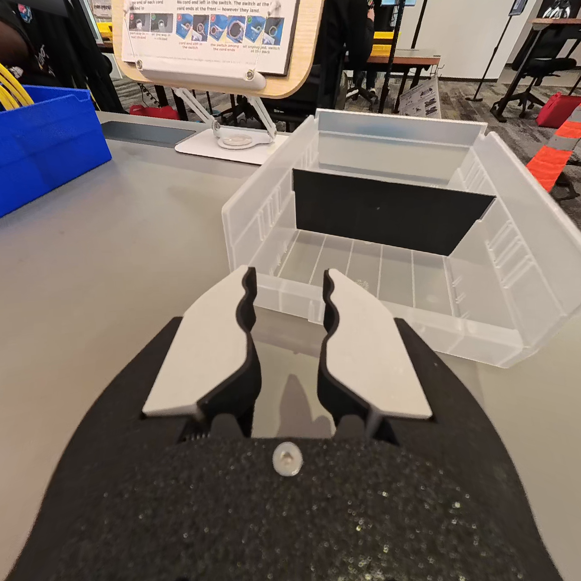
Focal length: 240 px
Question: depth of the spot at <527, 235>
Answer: 17.6 cm

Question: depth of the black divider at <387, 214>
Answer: 26.7 cm

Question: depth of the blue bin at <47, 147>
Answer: 35.8 cm

